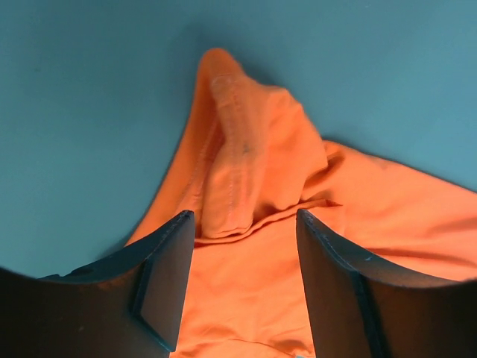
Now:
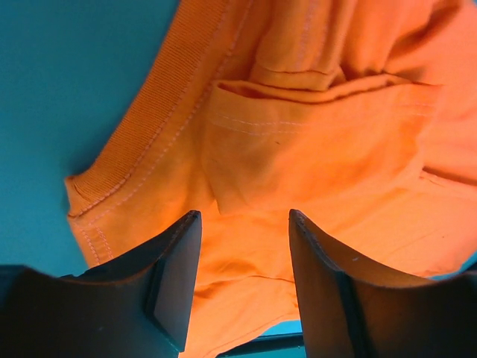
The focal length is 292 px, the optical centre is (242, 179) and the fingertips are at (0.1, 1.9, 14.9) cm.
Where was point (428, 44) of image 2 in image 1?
[332, 175]
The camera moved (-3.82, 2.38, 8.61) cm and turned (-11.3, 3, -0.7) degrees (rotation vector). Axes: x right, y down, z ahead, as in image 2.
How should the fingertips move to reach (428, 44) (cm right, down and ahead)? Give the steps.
In image 1: (332, 175)
Lens distortion: small
With the camera's turn undone = (332, 175) rotated by (11.3, -3, 0.7) degrees = (318, 118)
Shift in x = 318 − 428 = -110 px
Pixels from centre = 318 − 242 = 76 px
Depth = (focal length × move right − pixels from centre × move ahead) / shift = (292 × (-3.82) − 76 × 8.61) / (-110) = (-1115.44 − 654.36) / (-110) = -1769.8 / (-110) = 16.1 cm
Right of the camera ≈ 10.4 cm
Down from the camera ≈ -7.6 cm
Offset = (right, down, depth) − fingertips = (10.4, -7.6, 16.1) − (0.1, 1.9, 14.9) = (10.3, -9.5, 1.2) cm
Between the fingers? no
